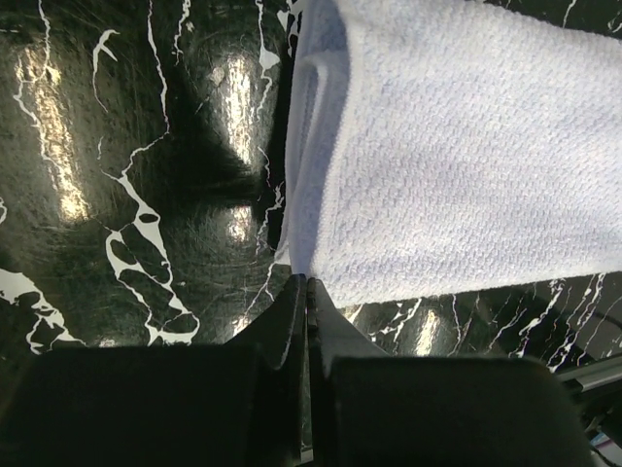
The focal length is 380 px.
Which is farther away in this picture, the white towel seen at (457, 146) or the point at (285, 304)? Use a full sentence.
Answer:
Given the white towel seen at (457, 146) and the point at (285, 304), the farther one from the lens is the white towel seen at (457, 146).
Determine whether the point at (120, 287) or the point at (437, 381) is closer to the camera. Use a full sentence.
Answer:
The nearer to the camera, of the point at (120, 287) and the point at (437, 381), is the point at (437, 381).
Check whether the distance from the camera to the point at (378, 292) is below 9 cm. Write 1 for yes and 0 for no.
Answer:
0
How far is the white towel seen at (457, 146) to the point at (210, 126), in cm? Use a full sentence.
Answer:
The distance from the white towel seen at (457, 146) to the point at (210, 126) is 10.7 cm.
